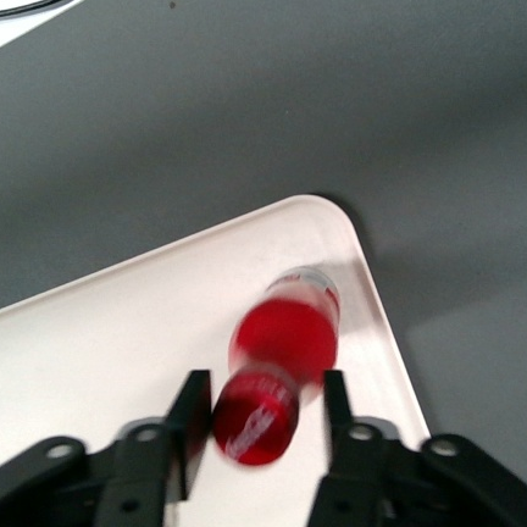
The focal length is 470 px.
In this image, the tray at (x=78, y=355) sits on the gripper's left.
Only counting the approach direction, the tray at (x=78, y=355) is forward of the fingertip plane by 18.8cm.
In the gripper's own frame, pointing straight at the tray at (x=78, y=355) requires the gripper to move down.
